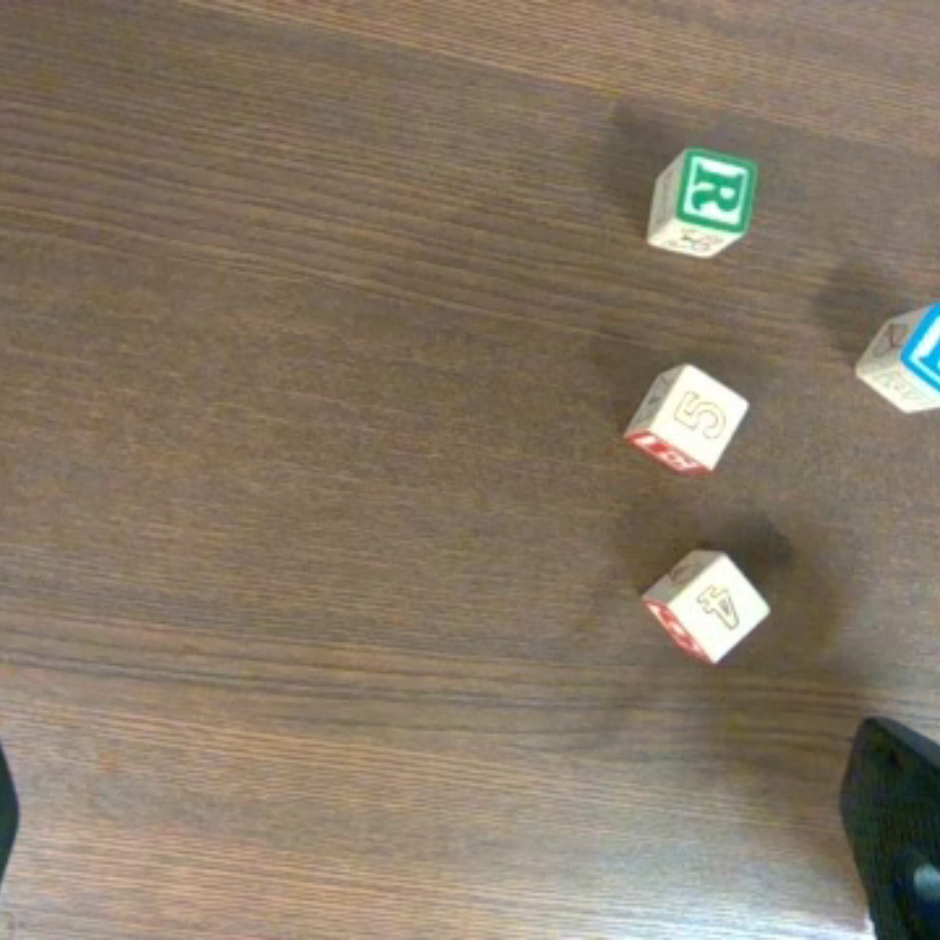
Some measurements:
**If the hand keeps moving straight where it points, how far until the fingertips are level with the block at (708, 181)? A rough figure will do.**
about 27 centimeters

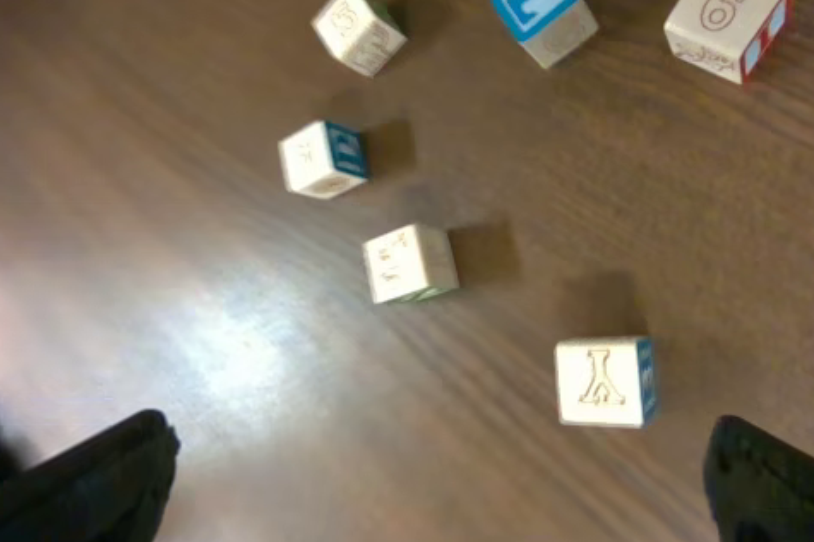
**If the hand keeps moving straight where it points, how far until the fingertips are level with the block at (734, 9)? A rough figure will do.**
about 14 centimeters

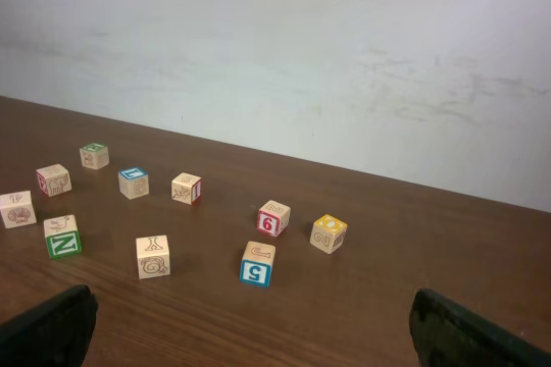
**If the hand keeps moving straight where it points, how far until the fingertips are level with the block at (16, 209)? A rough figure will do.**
about 25 centimeters

